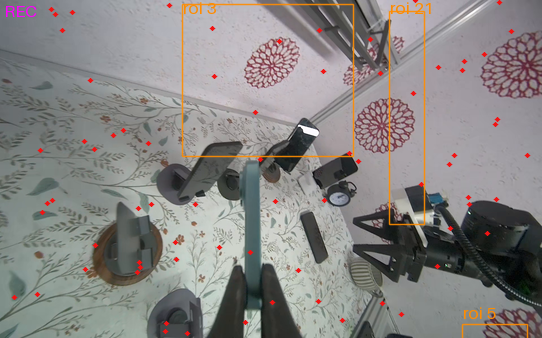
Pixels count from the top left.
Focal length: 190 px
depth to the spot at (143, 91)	43.6 cm.
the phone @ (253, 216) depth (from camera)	9.4 cm.
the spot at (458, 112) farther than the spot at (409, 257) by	31.7 cm.
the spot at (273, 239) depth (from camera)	51.3 cm.
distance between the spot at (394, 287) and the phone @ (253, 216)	96.9 cm.
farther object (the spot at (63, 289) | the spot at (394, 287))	The spot at (394, 287).
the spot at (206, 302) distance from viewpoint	34.7 cm.
